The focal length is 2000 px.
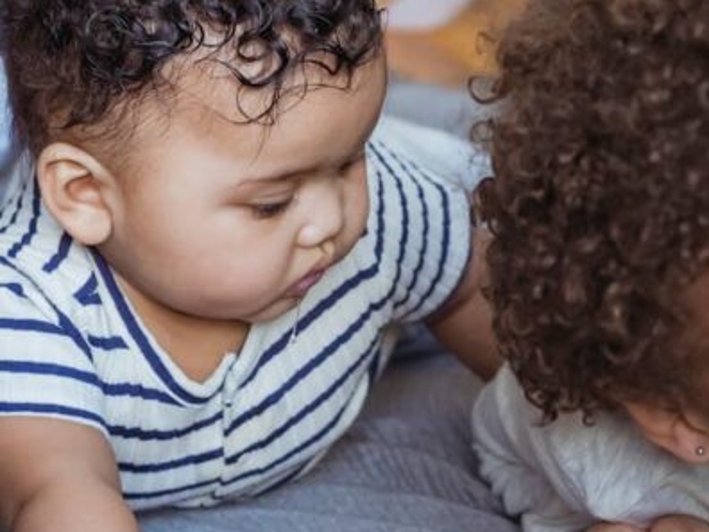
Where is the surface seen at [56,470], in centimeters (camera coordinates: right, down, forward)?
(-13, 9, 88)

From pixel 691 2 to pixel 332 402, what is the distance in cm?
35

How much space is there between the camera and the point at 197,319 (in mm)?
956

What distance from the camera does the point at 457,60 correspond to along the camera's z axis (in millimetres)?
2001

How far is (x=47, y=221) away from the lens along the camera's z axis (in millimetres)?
934

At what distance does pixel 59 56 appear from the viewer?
89 centimetres

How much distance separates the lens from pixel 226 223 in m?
0.89

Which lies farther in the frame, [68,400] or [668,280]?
[68,400]

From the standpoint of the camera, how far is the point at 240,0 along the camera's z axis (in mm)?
869

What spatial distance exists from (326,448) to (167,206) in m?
0.22

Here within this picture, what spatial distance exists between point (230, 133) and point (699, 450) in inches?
9.5

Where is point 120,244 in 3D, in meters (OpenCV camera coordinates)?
(-0.11, -0.01, 0.91)

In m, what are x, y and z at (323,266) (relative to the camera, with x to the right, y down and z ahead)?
(-0.01, 0.00, 0.92)

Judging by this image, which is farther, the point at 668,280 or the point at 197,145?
the point at 197,145

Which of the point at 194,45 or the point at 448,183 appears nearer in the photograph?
the point at 194,45

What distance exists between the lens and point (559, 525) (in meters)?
0.95

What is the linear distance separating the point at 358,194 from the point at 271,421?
0.45 ft

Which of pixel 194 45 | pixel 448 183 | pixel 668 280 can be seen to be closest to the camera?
pixel 668 280

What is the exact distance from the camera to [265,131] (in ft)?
2.85

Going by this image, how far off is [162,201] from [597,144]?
226mm

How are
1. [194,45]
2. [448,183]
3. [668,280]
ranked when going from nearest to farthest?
[668,280]
[194,45]
[448,183]

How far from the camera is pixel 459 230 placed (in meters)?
1.08

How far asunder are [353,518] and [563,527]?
4.6 inches
